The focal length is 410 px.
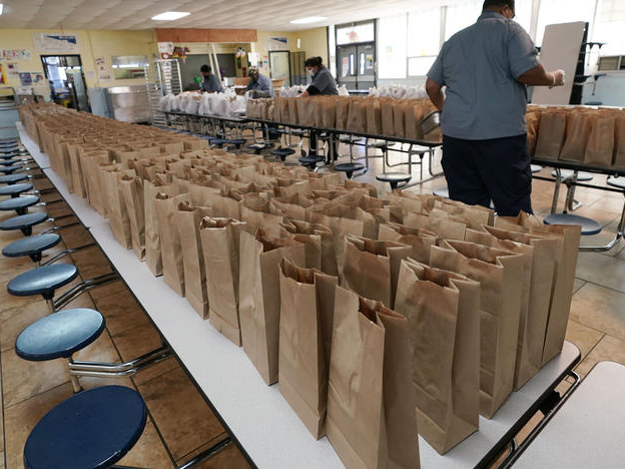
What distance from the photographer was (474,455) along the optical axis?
2.36ft

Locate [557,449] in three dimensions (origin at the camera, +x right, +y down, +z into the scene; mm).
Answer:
(455, 399, 768)

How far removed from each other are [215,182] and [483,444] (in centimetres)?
114

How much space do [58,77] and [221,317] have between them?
15621mm

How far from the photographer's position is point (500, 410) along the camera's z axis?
0.80 m

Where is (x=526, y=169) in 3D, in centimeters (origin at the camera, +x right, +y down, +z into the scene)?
(130, -39, 252)

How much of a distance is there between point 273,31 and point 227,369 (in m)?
17.9

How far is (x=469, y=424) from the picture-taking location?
74cm

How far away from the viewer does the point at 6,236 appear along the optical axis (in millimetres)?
4094

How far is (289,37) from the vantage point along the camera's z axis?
1727 cm

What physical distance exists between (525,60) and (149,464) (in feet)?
8.72

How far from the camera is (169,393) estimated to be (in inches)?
76.0

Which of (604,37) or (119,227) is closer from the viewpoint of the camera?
(119,227)

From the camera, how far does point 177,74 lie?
13.8 meters

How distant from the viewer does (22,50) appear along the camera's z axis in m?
11.5

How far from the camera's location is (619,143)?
2.57 metres

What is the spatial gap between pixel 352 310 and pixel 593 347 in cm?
206

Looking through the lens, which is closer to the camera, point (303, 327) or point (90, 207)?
point (303, 327)

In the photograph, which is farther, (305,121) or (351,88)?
(351,88)

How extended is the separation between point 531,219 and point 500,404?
0.40 metres

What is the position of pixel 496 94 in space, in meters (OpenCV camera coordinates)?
(1.06, -0.81, 2.39)

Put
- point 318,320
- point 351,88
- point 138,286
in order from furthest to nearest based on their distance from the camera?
1. point 351,88
2. point 138,286
3. point 318,320

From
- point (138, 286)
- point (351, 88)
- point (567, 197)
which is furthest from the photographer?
point (351, 88)
